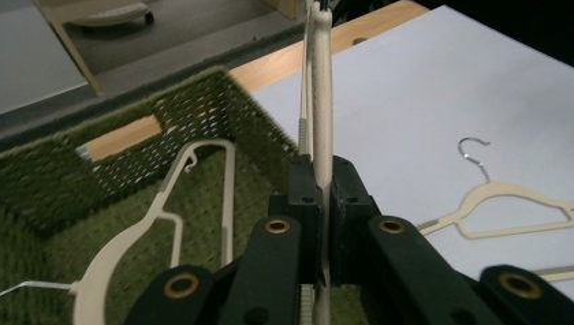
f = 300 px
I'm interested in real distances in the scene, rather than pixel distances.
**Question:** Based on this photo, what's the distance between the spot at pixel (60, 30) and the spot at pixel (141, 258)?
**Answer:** 1.222 m

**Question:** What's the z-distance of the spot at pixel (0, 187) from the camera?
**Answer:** 0.273 m

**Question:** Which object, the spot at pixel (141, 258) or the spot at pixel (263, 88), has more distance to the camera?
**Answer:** the spot at pixel (263, 88)

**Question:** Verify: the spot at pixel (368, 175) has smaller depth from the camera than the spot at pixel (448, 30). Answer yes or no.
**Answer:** yes

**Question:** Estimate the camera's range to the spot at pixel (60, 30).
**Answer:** 1.118 m

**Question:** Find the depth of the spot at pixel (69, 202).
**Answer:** 0.329 m

